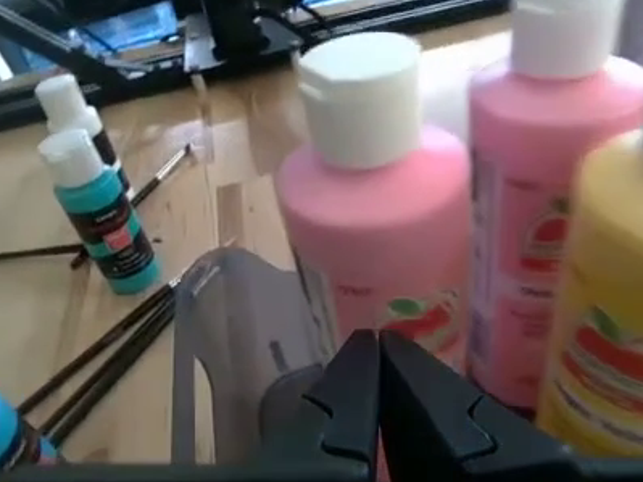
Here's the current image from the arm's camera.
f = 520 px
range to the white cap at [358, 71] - 4.3 in
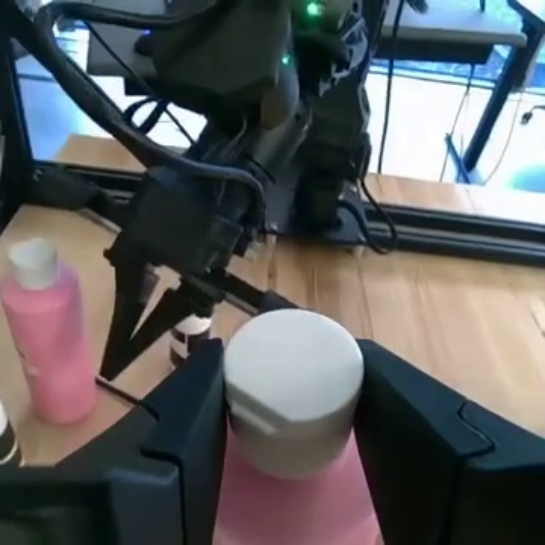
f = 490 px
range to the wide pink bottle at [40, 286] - 12.1 in
